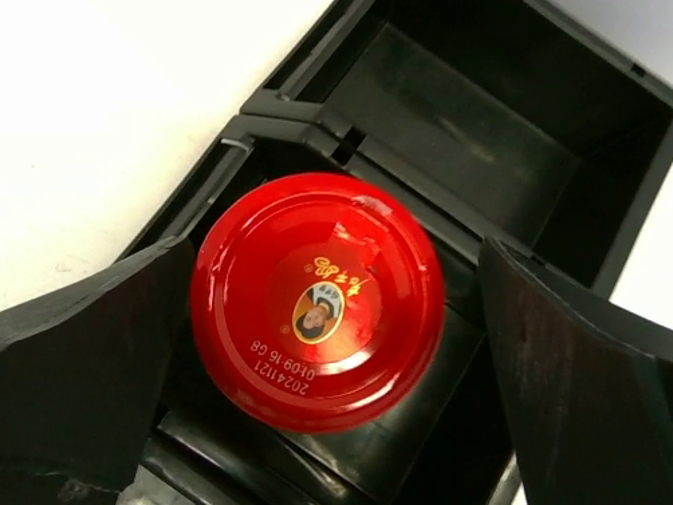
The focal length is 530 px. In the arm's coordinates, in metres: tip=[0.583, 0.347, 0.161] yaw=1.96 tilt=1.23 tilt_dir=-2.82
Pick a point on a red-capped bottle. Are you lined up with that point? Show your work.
Red-capped bottle: at (317, 300)
Spot straight below the gripper: (333, 252)
Gap right in the image ≈ -0.006 m
Gap up in the image ≈ -0.017 m
Image right, in the arm's axes = (cos(yaw), sin(yaw)) = (cos(1.96), sin(1.96)) = (-0.379, 0.925)
Image up, in the arm's axes = (-sin(yaw), cos(yaw)) = (-0.925, -0.379)
Move = gap right * image right + gap up * image up = -0.006 * (-0.379, 0.925) + (-0.017) * (-0.925, -0.379) = (0.018, 0.001) m
Target = tip + move = (0.583, 0.347) + (0.018, 0.001) = (0.601, 0.348) m
Distance to move = sqrt(0.018^2 + 0.001^2) = 0.018 m
Lined up (within 0.02 m)? 0.018 < 0.02, so yes
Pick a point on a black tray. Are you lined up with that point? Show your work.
Black tray: at (515, 134)
Spot straight below the gripper: (333, 252)
Gap right in the image ≈ 0.126 m
Gap up in the image ≈ 0.103 m
Image right, in the arm's axes = (cos(yaw), sin(yaw)) = (cos(1.96), sin(1.96)) = (-0.379, 0.925)
Image up, in the arm's axes = (-sin(yaw), cos(yaw)) = (-0.925, -0.379)
Move = gap right * image right + gap up * image up = 0.126 * (-0.379, 0.925) + 0.103 * (-0.925, -0.379) = (-0.143, 0.078) m
Target = tip + move = (0.583, 0.347) + (-0.143, 0.078) = (0.440, 0.425) m
Distance to move = sqrt((-0.143)^2 + 0.078^2) = 0.163 m
Lined up (within 0.02 m)? 0.163 >= 0.02, so no
